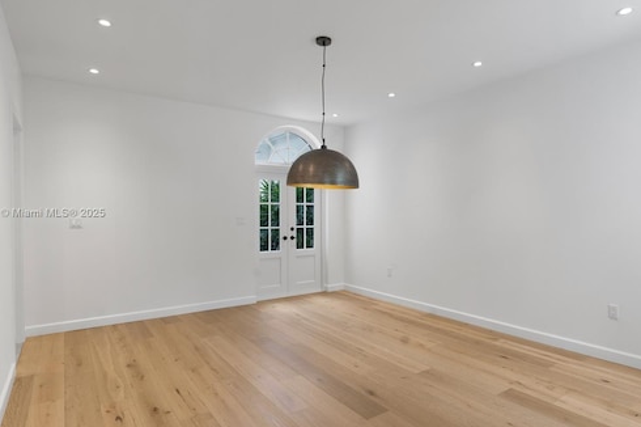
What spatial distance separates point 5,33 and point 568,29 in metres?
4.42

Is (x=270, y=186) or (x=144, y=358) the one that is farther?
(x=270, y=186)

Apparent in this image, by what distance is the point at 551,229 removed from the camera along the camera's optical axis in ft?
12.2

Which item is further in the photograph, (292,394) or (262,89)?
(262,89)

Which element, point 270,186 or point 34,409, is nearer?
point 34,409

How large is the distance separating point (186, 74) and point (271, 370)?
10.2 ft

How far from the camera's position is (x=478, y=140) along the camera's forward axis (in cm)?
445

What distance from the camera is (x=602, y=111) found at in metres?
3.30

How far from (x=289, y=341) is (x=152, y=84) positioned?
327cm

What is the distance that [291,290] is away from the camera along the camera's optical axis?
6.34 meters

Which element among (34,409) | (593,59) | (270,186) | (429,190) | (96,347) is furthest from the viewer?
(270,186)

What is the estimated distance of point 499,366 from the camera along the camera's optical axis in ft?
10.7

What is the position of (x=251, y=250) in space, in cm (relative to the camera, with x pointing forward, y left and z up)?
(582, 98, -55)

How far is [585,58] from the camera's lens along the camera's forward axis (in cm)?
341

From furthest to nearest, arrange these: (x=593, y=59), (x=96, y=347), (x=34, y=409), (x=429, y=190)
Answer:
(x=429, y=190)
(x=96, y=347)
(x=593, y=59)
(x=34, y=409)

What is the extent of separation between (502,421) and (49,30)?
14.7 ft

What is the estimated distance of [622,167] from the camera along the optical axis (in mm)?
3171

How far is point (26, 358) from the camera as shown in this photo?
12.6 ft

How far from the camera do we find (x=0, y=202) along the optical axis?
285 cm

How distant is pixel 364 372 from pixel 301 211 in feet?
11.6

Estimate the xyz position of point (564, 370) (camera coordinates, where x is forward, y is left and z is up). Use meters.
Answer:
(3.13, -2.08, -1.33)

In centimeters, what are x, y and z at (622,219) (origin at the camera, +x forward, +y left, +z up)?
(317, -264, -5)

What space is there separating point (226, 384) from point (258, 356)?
59cm
